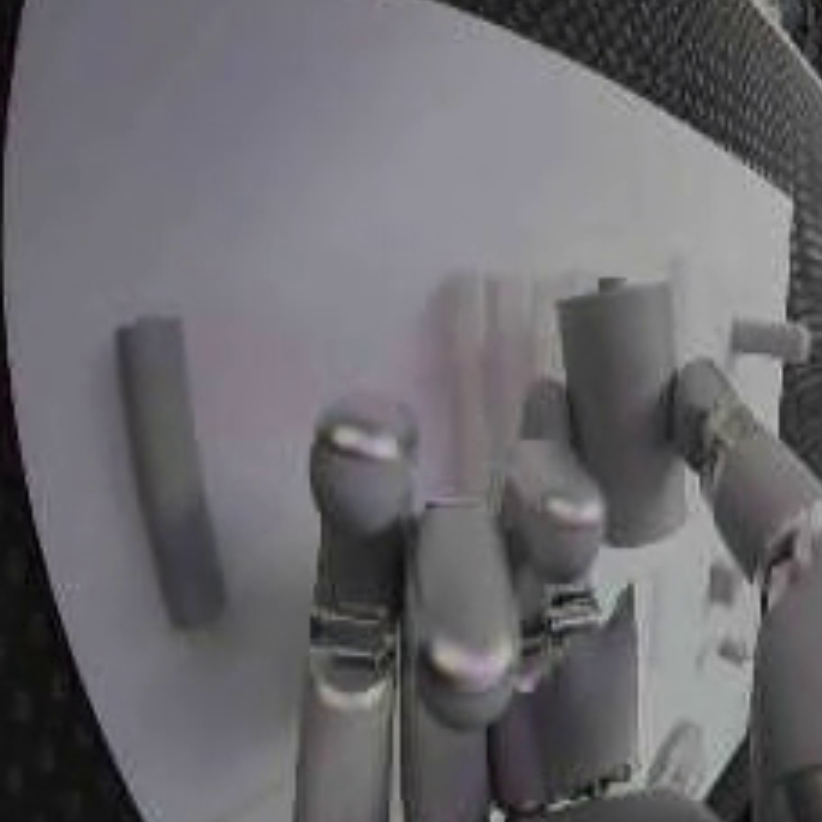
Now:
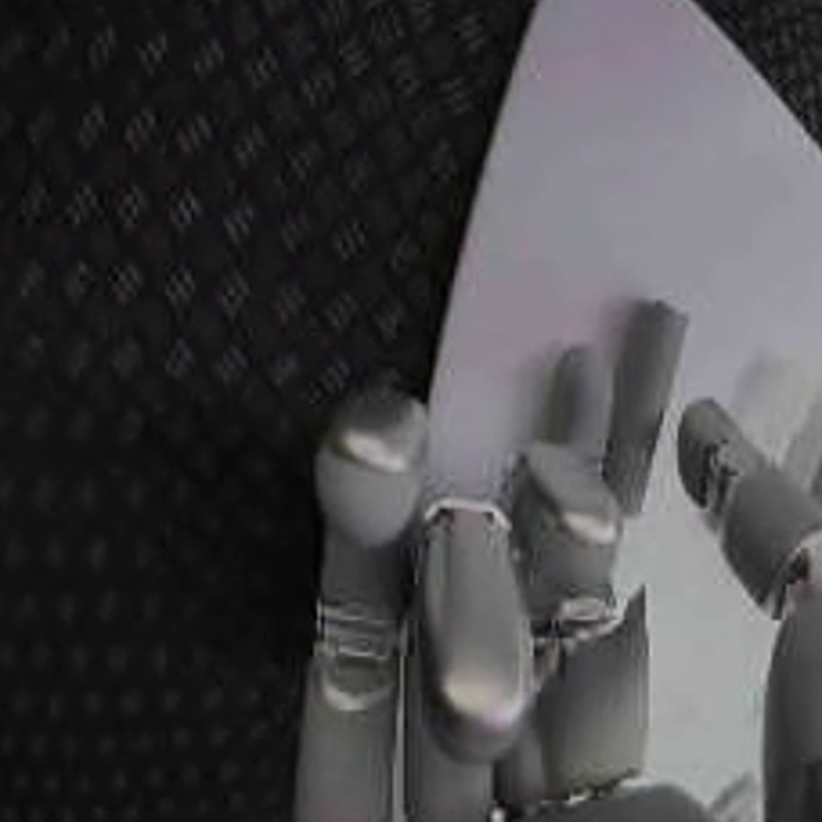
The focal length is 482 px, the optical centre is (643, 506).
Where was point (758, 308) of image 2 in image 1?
[428, 235]
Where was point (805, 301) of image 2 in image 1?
[501, 195]
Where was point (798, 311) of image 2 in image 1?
[494, 212]
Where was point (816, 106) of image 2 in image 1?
out of view
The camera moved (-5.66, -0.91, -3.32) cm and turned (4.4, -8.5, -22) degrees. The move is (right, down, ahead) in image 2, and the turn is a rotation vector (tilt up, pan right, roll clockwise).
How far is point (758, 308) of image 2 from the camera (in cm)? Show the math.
Match in image 1: (428, 235)
Lens distortion: too large to triangulate
Depth ≈ 16.0 cm
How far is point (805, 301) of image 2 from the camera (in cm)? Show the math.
Match in image 1: (501, 195)
Lens distortion: too large to triangulate
Depth ≈ 17.4 cm
